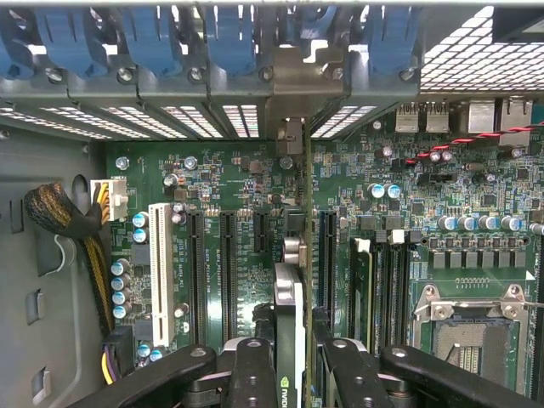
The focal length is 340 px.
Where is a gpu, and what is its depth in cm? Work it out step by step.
Location: (289, 314)
Edge pixels: (274, 335), (304, 335)
Size in the image = 304 - 274 = 30 px
True size ≈ 1.1 cm
Distance = focal length × true size / size in the image = 340 × 1.1 / 30 = 12.5 cm
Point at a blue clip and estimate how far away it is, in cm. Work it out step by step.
Location: (229, 34)
Edge pixels: (207, 42), (253, 39)
Size in the image = √((253 - 207)² + (42 - 39)²) = 46 px
True size ≈ 1.1 cm
Distance = focal length × true size / size in the image = 340 × 1.1 / 46 = 8.1 cm
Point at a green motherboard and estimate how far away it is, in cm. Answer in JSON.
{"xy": [229, 188], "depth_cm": 20.6}
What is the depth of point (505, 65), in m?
0.13
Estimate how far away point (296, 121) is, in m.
0.14
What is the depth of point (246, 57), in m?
0.09
